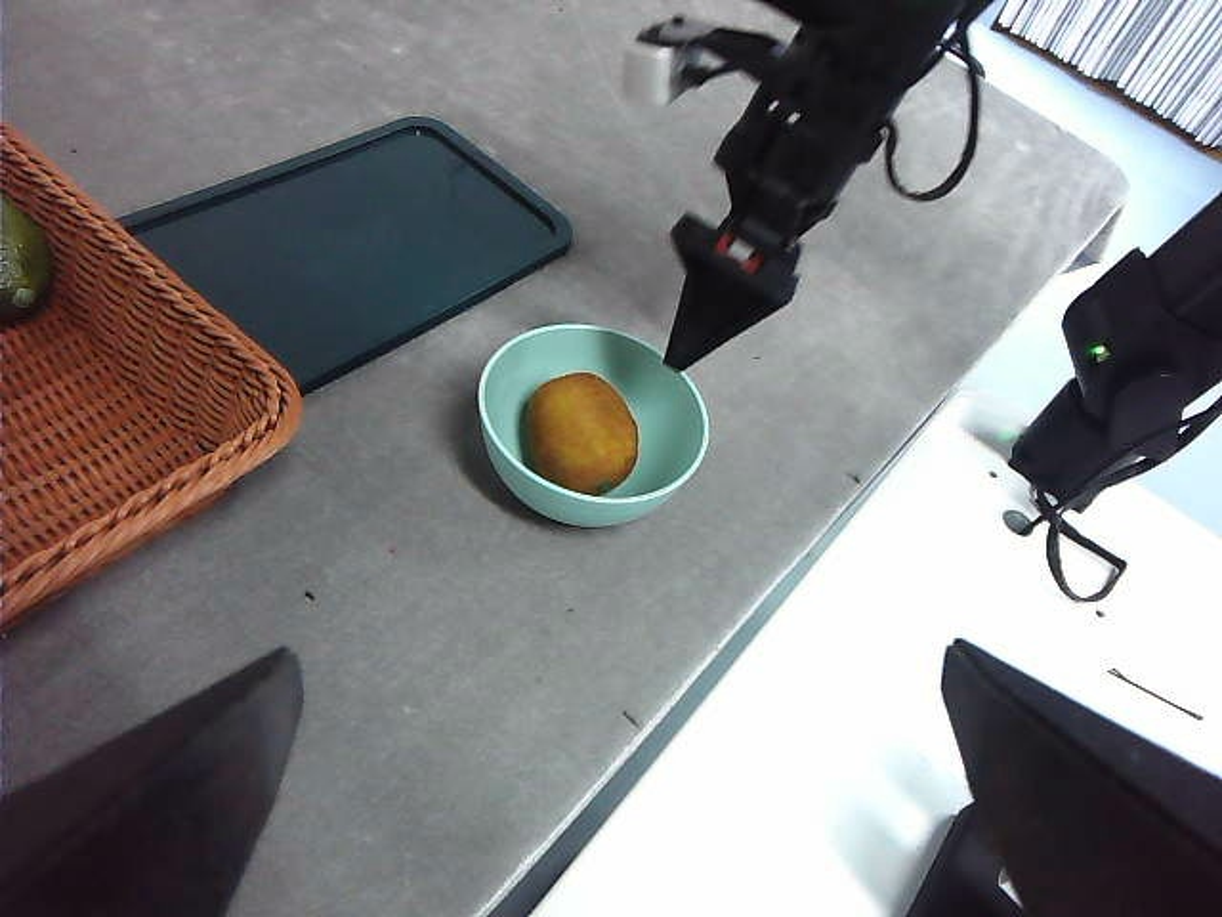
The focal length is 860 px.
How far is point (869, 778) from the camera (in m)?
0.41
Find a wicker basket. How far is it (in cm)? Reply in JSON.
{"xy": [138, 400], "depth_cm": 42.8}
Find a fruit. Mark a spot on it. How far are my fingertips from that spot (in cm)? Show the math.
Where the fingertips would meet: pixel (632, 667), depth ≈ 12.3 cm
Fruit: pixel (579, 421), depth ≈ 44.5 cm
Ahead = object depth − fingertip depth = 44.5 − 12.3 = 32.2 cm
Right of the fingertips ≈ -2.5 cm
Down from the fingertips ≈ -4.9 cm
Distance = √(ahead² + right² + down²) = √(32.2² + (-2.5)² + (-4.9)²) = 32.7 cm
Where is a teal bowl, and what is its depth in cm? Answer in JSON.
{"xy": [663, 400], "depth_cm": 48.0}
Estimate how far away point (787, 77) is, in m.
0.37
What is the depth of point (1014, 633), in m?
0.49
